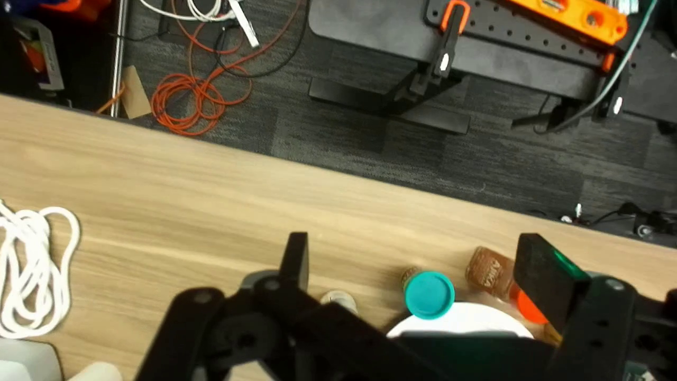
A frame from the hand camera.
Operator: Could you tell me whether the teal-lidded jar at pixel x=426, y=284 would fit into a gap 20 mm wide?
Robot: no
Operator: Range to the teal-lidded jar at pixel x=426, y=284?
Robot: 0.390 m
